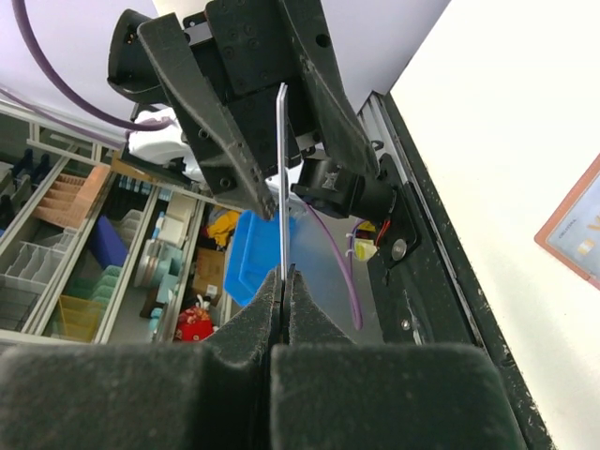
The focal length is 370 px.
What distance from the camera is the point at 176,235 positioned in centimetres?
251.3

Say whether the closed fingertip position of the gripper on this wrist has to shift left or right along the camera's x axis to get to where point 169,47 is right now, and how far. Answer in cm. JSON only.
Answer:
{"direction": "left", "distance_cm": 6.1}

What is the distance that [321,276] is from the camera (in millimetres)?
709

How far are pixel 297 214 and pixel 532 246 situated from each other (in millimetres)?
648

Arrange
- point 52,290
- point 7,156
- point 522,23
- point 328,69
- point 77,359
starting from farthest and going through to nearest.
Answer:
point 7,156 > point 52,290 > point 522,23 > point 328,69 > point 77,359

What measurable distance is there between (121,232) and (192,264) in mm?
523

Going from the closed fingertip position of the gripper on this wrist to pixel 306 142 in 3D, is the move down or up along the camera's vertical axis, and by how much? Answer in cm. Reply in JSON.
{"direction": "up", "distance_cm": 7.2}

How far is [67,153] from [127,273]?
1016 mm

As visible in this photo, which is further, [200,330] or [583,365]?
[200,330]

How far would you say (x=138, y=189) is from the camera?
8.912ft

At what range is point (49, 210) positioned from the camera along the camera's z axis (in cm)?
226.9

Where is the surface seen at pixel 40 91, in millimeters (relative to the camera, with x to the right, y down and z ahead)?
(-504, -261, 700)

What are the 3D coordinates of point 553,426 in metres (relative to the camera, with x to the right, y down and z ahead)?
(0.185, 0.147, 0.268)

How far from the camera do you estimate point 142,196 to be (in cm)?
276.5

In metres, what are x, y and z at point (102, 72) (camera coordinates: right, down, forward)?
(-0.381, -0.294, 0.693)

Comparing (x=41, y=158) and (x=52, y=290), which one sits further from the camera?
(x=41, y=158)

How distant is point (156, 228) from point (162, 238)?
0.331ft

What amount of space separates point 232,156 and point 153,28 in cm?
8.5

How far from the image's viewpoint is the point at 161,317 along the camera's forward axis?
6.969ft

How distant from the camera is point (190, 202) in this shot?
9.072ft

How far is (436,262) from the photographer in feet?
1.419

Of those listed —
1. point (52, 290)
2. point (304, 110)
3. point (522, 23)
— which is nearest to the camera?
point (304, 110)

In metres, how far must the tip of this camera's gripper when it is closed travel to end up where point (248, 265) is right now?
0.704

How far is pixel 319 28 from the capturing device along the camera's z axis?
0.190 meters

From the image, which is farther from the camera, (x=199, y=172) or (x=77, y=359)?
(x=199, y=172)

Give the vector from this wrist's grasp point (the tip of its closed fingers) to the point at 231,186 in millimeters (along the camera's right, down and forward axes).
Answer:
(-35, -43, 65)

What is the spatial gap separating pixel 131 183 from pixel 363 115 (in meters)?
2.389
